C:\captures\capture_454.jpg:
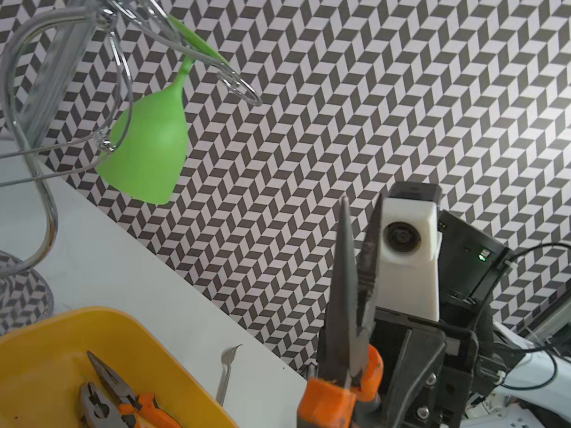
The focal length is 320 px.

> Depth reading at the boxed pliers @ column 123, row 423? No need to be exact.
approx. 0.30 m
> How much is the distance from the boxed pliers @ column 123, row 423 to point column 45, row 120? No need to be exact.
approx. 0.60 m
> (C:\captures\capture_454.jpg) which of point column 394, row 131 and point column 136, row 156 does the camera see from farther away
point column 394, row 131
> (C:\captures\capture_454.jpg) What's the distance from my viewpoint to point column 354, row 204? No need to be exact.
approx. 0.65 m
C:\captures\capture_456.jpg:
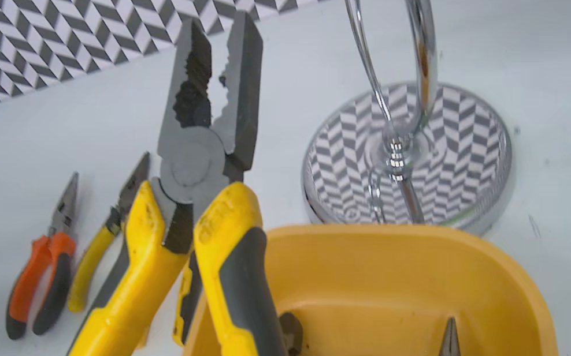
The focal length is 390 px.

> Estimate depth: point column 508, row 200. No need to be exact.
approx. 0.26 m
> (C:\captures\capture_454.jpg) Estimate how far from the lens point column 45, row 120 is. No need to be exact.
approx. 0.65 m
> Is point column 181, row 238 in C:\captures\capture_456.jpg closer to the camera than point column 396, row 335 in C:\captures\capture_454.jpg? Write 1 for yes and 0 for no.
1
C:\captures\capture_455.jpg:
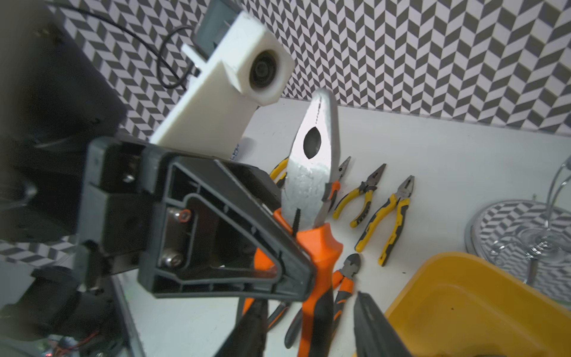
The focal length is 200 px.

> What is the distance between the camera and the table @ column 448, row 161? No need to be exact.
approx. 0.39 m
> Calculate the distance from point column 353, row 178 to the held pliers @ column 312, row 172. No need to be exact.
approx. 0.35 m
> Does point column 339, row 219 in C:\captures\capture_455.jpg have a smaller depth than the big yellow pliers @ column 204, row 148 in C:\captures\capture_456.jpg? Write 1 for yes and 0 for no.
0
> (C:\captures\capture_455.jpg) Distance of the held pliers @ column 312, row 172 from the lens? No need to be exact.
approx. 0.09 m
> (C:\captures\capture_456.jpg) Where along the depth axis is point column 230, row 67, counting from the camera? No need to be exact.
approx. 0.12 m
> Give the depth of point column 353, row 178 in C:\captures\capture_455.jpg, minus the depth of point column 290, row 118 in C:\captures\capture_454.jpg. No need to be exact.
-0.21 m
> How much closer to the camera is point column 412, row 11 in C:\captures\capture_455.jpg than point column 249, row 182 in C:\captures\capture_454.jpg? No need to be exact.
0.26 m
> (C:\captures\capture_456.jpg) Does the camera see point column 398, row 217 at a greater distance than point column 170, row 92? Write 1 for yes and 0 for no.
1
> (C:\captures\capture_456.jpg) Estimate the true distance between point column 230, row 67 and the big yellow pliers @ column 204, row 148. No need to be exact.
approx. 0.03 m
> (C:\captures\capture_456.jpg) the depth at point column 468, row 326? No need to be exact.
approx. 0.20 m
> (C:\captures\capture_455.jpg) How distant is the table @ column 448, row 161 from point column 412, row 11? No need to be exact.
approx. 0.29 m
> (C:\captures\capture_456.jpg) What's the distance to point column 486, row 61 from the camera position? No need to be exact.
approx. 0.35 m
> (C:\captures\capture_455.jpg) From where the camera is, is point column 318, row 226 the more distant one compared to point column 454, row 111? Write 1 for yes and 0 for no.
0
